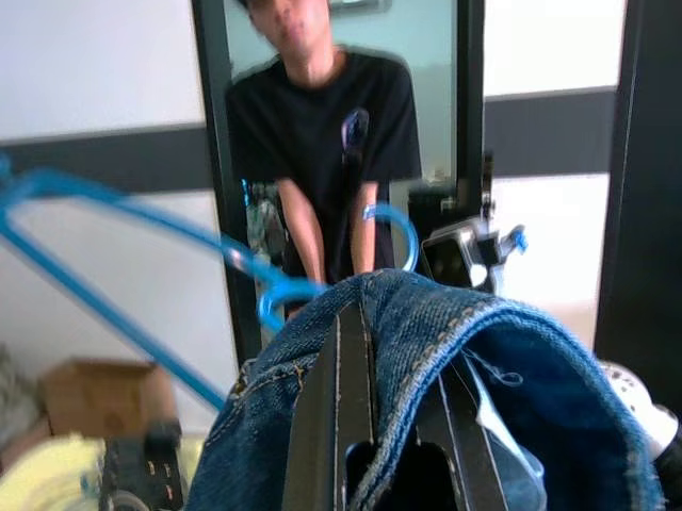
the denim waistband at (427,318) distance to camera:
7.6 cm
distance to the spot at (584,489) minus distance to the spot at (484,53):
-108.4 cm
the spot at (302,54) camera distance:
94.0 cm
